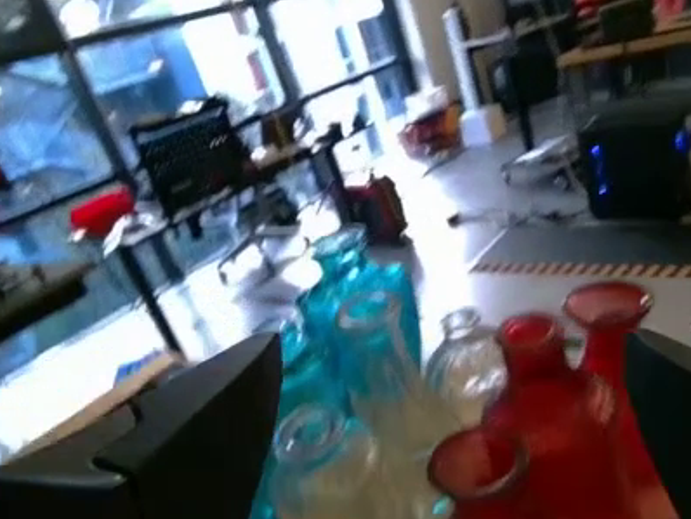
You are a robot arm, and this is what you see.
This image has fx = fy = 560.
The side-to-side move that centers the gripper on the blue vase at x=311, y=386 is 68 mm to the left.
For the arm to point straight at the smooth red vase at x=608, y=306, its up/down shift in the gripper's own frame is 64 mm down.
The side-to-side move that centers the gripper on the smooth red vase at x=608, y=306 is 90 mm to the right.
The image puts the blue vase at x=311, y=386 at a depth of 356 mm.
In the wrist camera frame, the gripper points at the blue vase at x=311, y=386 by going down.
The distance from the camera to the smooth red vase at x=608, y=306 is 276 mm.
